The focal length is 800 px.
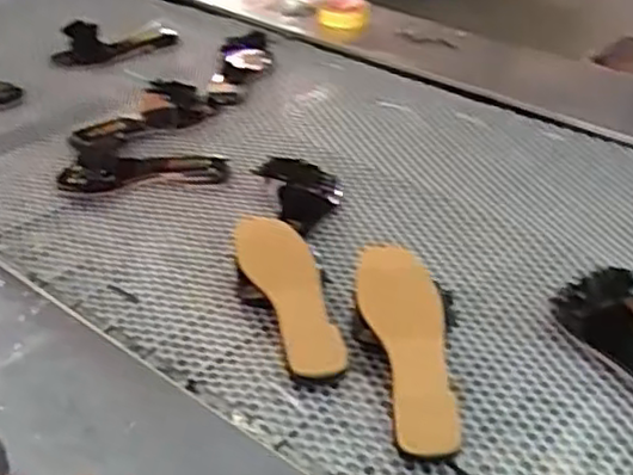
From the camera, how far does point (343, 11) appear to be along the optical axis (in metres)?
1.700

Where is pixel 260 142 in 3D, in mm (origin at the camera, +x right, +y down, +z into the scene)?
(-91, -155, 1311)

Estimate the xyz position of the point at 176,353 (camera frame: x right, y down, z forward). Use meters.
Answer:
(-0.153, 0.127, 0.872)

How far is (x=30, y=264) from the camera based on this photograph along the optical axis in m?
1.007

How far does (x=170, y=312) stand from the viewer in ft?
3.058

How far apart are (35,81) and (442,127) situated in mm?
788

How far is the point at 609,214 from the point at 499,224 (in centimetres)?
15.5

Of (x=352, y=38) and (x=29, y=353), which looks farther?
(x=352, y=38)

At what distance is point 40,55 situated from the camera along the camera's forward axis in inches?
62.72

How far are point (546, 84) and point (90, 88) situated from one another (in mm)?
834

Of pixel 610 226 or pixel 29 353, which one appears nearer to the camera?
pixel 29 353

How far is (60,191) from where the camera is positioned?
3.755ft

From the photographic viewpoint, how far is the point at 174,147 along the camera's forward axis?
1.246 metres

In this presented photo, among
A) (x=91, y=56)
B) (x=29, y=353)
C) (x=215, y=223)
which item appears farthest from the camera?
(x=91, y=56)

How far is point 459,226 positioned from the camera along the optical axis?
3.668 ft

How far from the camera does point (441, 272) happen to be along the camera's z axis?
1007mm

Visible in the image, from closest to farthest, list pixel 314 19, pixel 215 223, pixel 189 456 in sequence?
1. pixel 189 456
2. pixel 215 223
3. pixel 314 19

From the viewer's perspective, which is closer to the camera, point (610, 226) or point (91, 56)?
point (610, 226)

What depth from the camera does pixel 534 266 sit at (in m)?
1.007

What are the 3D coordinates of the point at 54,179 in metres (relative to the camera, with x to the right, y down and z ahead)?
(-0.383, -0.085, 1.173)

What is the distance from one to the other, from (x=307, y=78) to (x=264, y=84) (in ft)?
0.273

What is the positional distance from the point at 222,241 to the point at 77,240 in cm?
19.9

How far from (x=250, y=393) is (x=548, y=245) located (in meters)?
0.466
